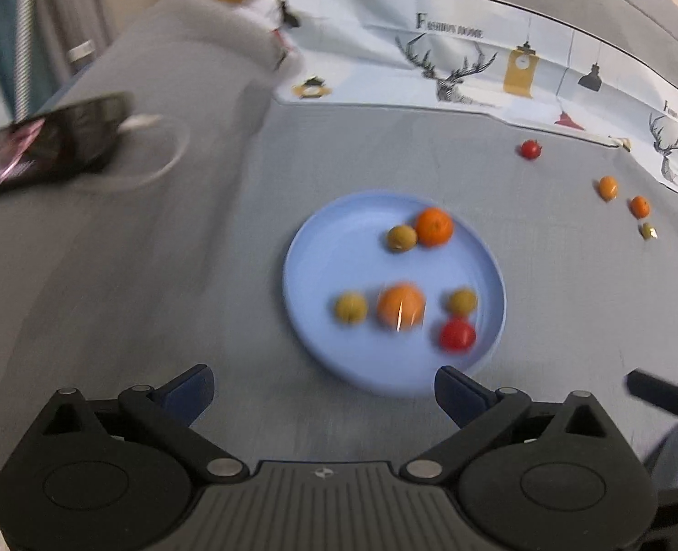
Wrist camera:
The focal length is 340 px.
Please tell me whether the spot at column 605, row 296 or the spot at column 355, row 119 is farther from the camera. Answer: The spot at column 355, row 119
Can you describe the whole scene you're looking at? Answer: I'm looking down at a grey surface with a blue plate holding several small round items in orange, red and olive green. A few more small, colourful items lie loose to the upper right, near a white printed sheet along the far edge. A dark device with a pale cable is on the left, and my two black gripper fingers are at the bottom.
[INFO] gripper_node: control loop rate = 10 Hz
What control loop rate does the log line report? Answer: The log line reports a control loop rate of 10 Hz.
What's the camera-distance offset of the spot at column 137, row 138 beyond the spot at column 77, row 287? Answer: Roughly 3.6 cm
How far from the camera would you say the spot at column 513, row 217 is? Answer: Roughly 36.8 cm
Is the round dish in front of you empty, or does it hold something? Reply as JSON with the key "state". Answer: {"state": "holds something"}
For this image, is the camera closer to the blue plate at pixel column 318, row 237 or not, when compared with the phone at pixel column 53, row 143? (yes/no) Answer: No
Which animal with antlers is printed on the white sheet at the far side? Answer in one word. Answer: Deer
